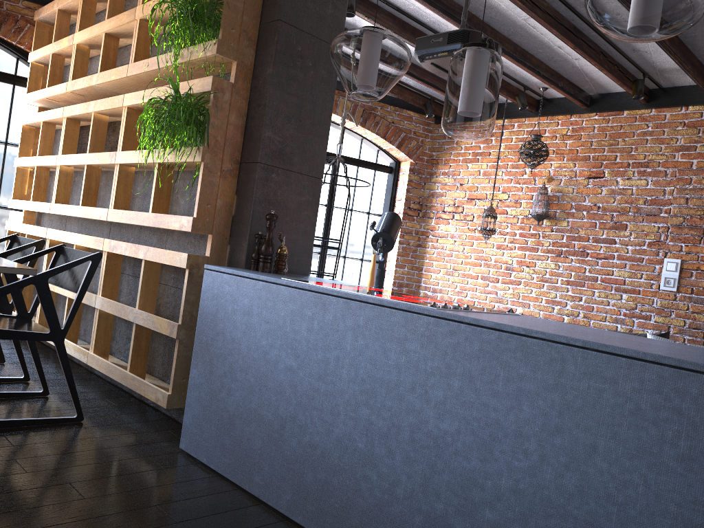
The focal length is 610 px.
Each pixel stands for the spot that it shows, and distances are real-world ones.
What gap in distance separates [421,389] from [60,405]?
2190mm

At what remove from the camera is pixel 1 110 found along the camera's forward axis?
1461 inches

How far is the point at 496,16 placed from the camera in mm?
4129

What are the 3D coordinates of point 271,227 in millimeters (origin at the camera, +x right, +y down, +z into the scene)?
(-360, -180, 2741)

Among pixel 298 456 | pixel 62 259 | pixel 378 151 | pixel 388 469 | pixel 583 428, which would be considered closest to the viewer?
pixel 583 428

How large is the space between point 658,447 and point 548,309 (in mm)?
4423

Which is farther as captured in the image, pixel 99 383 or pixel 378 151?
pixel 378 151

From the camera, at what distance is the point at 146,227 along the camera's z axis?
358 centimetres

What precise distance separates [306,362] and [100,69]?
266 cm

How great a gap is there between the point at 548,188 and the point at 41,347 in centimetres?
450

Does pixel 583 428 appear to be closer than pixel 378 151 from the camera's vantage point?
Yes

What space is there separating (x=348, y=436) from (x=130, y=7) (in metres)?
3.37

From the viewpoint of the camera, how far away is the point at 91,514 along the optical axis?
2008 mm

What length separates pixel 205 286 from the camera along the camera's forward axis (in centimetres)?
269

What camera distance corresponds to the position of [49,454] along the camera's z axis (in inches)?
97.0

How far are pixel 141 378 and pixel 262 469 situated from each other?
3.93 ft

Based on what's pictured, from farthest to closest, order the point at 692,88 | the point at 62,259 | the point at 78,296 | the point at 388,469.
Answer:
the point at 692,88 > the point at 62,259 > the point at 78,296 > the point at 388,469

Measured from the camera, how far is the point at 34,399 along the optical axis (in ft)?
10.4

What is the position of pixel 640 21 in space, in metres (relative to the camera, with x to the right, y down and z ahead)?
(0.84, -0.72, 1.78)

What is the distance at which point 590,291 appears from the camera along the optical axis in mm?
5352

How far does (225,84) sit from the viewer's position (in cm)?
285

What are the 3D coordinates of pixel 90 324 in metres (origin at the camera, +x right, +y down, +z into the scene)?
(-1.72, 0.37, 4.01)
